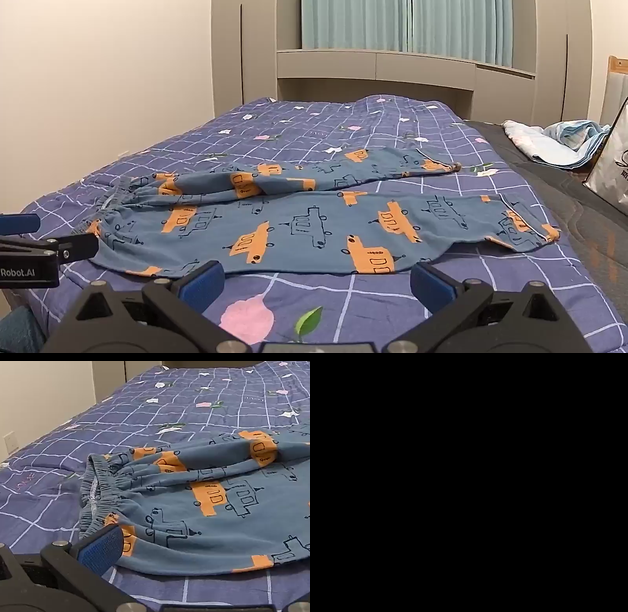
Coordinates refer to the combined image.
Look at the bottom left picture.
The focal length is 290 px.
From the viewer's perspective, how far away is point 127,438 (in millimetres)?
565

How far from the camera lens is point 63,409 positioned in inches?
71.42

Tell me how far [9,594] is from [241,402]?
78.3 centimetres

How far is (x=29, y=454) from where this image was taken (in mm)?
549

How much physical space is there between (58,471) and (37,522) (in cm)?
14.4

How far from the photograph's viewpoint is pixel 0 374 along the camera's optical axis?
1.26 meters

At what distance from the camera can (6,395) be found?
4.366 feet

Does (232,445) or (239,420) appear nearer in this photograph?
(232,445)

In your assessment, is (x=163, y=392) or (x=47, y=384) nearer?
(x=163, y=392)

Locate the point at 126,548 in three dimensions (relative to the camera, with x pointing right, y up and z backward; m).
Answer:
(-0.028, -0.059, -0.272)

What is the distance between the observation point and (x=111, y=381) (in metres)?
2.08

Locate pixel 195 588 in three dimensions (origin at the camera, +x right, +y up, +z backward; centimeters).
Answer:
(3.0, -8.4, -22.8)

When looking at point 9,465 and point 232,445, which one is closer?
point 232,445

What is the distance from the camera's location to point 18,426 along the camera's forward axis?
1.45 metres

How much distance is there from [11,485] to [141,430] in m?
0.29

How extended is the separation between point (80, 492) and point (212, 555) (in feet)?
0.64

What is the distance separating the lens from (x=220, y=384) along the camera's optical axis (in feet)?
3.30
